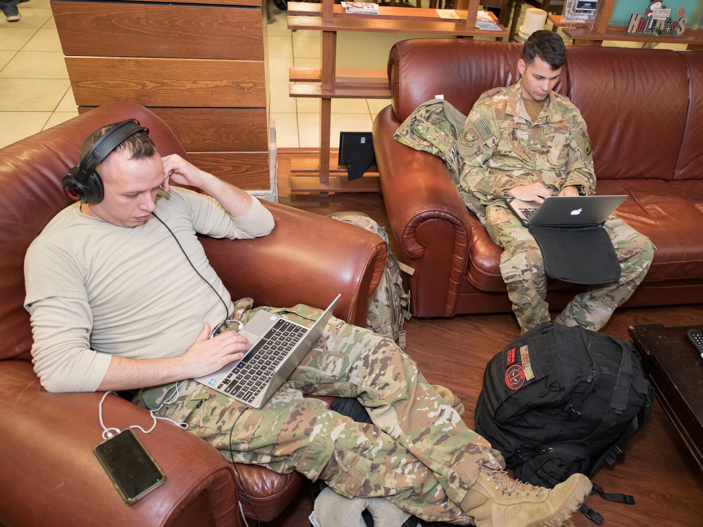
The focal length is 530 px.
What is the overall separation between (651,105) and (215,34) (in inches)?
85.0

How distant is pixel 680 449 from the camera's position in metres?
1.98

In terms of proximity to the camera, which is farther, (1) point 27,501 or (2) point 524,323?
(2) point 524,323

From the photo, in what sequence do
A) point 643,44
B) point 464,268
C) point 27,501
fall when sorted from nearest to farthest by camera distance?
1. point 27,501
2. point 464,268
3. point 643,44

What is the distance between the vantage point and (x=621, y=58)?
264 cm

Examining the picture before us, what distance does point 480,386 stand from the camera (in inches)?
84.0

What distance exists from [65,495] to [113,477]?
0.11 m

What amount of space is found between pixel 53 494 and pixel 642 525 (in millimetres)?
1740

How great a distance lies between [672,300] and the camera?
2.48 meters

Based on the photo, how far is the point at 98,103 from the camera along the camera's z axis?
2.53m

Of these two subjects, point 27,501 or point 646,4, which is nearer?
point 27,501

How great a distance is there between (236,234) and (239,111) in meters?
1.06

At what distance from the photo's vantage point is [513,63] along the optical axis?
2571 millimetres

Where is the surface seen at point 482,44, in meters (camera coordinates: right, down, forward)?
(0.64, -1.07, 2.57)

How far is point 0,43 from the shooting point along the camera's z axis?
453cm

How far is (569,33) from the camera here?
2868mm

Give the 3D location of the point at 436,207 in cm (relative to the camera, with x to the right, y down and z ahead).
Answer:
(33, -22, 204)

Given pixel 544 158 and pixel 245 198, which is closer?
pixel 245 198

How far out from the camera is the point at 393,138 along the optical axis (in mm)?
2497

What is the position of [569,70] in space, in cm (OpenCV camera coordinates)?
(108, -95, 259)

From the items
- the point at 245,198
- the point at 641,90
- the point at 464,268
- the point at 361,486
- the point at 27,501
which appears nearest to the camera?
the point at 27,501

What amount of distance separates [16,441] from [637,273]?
2.17m

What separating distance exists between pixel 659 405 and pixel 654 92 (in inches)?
61.4
